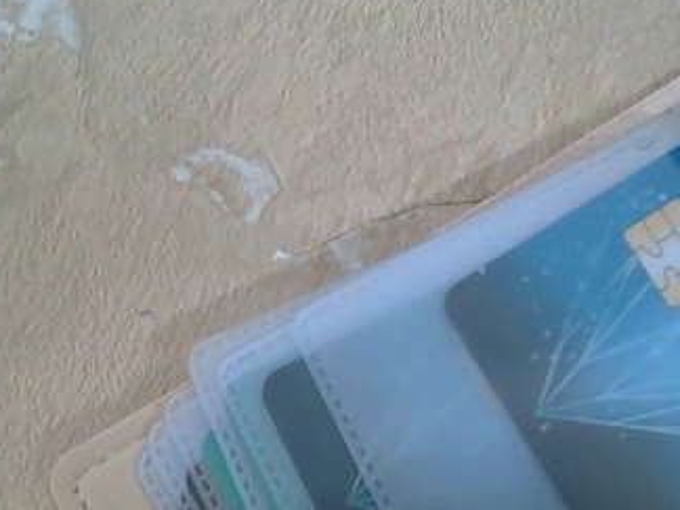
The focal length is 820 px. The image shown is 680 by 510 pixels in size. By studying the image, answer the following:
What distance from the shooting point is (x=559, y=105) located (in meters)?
0.115

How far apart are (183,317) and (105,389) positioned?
15 millimetres

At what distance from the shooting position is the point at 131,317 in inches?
4.52

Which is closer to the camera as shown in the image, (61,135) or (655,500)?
(655,500)

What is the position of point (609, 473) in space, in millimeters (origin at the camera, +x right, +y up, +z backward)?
(31, -25, -93)

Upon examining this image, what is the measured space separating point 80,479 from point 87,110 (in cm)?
5.3

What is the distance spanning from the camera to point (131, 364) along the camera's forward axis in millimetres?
114

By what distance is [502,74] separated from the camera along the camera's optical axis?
116 mm

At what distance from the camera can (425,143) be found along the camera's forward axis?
0.116 metres

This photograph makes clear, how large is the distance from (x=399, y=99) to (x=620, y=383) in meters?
0.049

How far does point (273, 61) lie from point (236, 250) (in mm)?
28

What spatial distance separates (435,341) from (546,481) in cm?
2.1

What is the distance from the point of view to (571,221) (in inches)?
3.88

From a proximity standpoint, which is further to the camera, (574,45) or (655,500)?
(574,45)

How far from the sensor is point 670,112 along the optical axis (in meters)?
0.113

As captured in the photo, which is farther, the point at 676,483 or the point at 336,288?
the point at 336,288

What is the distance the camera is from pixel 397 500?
0.095 metres

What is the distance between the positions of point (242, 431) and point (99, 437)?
26 mm

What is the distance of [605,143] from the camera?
0.113m

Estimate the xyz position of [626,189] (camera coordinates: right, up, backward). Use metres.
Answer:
(0.034, 0.008, -0.099)

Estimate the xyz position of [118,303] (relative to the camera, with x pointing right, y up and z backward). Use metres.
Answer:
(-0.031, -0.007, -0.115)
